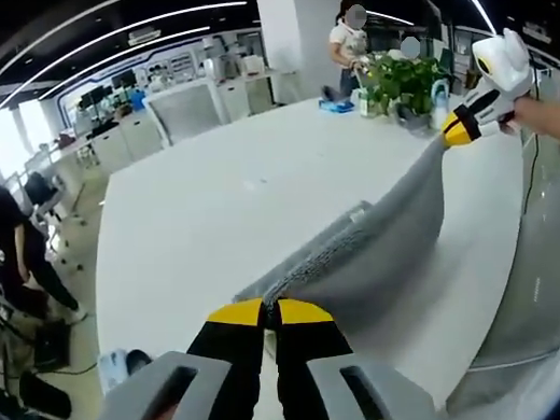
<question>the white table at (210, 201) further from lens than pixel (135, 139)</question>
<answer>No</answer>
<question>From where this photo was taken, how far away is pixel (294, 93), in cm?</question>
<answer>About 330.0 centimetres</answer>
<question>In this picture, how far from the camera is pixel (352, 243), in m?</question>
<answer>About 0.142 metres</answer>
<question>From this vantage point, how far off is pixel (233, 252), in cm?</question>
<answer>About 41.7 centimetres</answer>
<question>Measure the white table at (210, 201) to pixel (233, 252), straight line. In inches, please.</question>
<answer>About 7.5 inches</answer>
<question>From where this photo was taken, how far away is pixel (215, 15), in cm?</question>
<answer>About 434.5 centimetres</answer>
